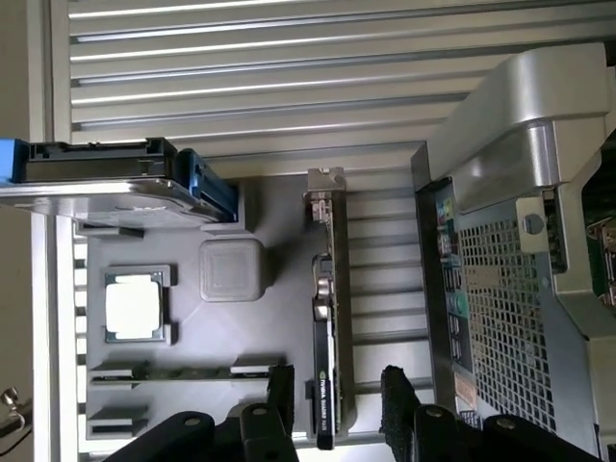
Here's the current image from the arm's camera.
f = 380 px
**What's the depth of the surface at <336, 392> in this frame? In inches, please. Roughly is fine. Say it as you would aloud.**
Nine inches.

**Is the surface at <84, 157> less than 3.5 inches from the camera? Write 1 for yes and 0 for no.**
0

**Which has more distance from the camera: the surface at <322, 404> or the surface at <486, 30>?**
The surface at <486, 30>.

